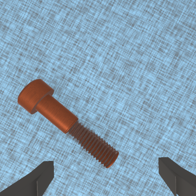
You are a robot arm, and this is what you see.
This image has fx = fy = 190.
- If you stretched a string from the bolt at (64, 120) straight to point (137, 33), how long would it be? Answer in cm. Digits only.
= 11.5
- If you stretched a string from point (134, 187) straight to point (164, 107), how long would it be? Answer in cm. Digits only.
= 8.9
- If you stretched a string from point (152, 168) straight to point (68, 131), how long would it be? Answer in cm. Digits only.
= 9.7
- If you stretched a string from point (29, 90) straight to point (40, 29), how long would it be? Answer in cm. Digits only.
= 7.1
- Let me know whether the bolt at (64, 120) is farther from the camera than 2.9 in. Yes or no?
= yes
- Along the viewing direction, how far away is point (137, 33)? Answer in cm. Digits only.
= 19.6
